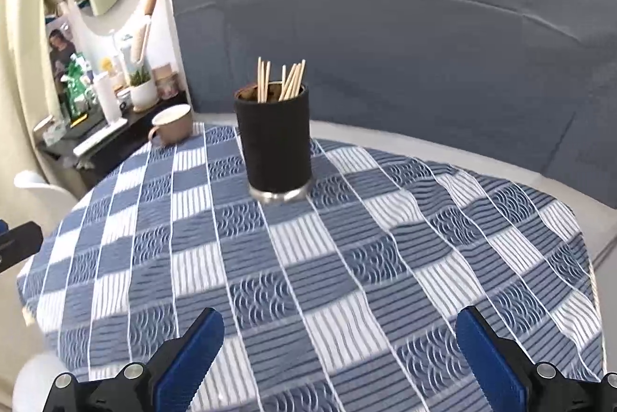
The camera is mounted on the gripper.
What's the range from the camera to the black cup at <275, 131>?
Answer:
~367 millimeters.
What's the range from the camera to the beige cup at <173, 125>?
Answer:
~550 millimeters.
The black cup at <275, 131> — how wide is it in reality?
Answer:
~99 millimeters.
